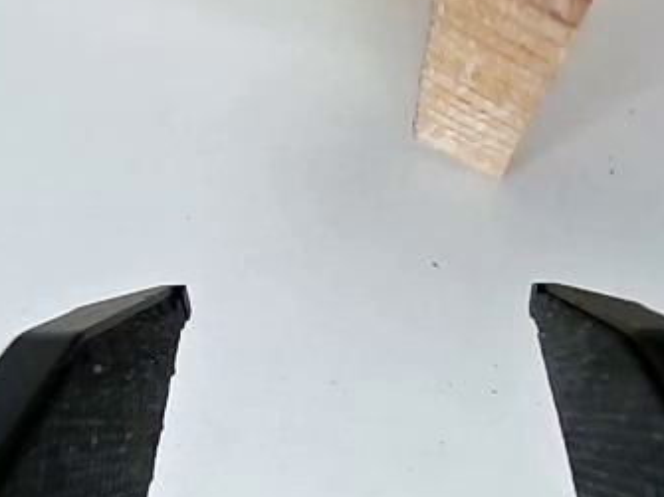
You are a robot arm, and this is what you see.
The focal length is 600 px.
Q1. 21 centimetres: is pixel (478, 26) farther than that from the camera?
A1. Nope.

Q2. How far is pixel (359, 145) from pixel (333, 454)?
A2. My estimate is 8.2 centimetres.

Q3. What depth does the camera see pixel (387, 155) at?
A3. Around 16.5 centimetres.

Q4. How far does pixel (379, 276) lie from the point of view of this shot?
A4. The camera is 15.3 centimetres from pixel (379, 276).

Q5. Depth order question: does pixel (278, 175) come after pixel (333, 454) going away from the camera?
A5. Yep.

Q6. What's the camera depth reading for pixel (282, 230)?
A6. Close to 16.0 centimetres.

